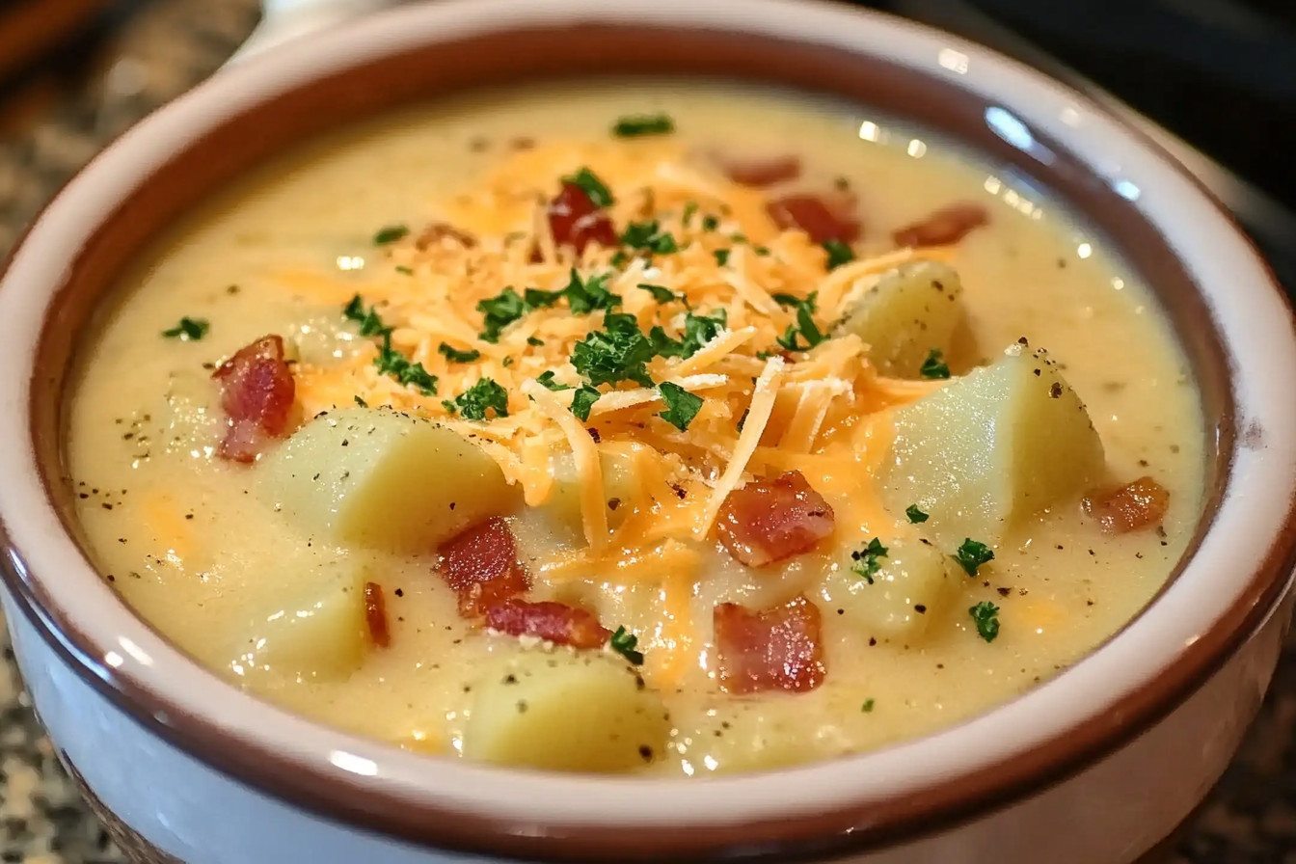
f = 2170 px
Measured from the camera, the bacon bit at x=255, y=398 is 22.7 cm away.
Between the chopped parsley garnish at x=613, y=353 and the point at x=1198, y=580, the greater distance from the camera belongs to the chopped parsley garnish at x=613, y=353.
The depth of the potato chunk at x=383, y=481 is 20.8 cm.
Of the point at x=1010, y=729 and the creamy potato soup at x=635, y=432, the one farther from the camera is the creamy potato soup at x=635, y=432.
The 3D distance between the chopped parsley garnish at x=613, y=353 and the creamy potato soup at x=635, y=432 comes to 0.9 cm.
Of the point at x=260, y=97 and the point at x=597, y=357, the one farther from the camera is the point at x=260, y=97.
